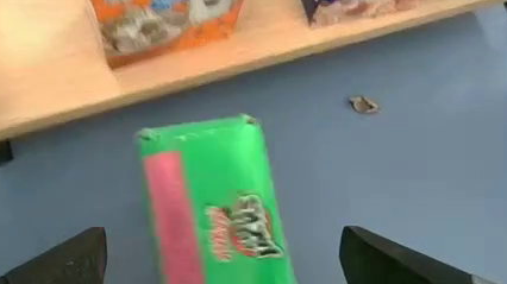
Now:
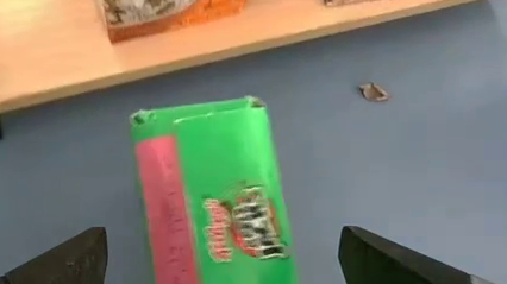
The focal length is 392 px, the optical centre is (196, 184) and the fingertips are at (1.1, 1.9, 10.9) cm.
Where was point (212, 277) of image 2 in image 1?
[215, 276]
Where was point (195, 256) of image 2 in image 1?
[200, 257]
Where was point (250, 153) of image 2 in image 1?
[246, 165]
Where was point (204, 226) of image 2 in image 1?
[206, 230]
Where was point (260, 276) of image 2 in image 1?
[257, 274]
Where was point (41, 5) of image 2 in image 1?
[46, 39]
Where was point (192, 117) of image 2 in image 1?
[192, 133]
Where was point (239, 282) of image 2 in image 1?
[239, 279]
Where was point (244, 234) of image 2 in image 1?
[241, 237]
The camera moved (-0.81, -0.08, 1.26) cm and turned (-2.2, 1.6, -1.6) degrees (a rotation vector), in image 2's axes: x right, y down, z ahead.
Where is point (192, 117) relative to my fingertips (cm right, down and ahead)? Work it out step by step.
In image 1: (192, 133)
Lens distortion: small
Without the rotation = (192, 133) rotated by (2.2, -1.6, 1.6) degrees = (183, 117)
Shift in x = 183 - 192 = -9 px, too small to triangulate
Depth by eye: about 11.2 cm
Right of the camera = (x - centre x) * depth / focal length = (192 - 196) * 11.2 / 392 = -0.1 cm
Down from the camera = (y - centre y) * depth / focal length = (117 - 184) * 11.2 / 392 = -1.9 cm
From the fingertips = (right, down, depth) - fingertips = (-0.1, -1.9, 11.2) - (1.1, 1.9, 10.9) = (-1.2, -3.8, 0.3) cm
If I closed now, would that point be between the fingertips? no
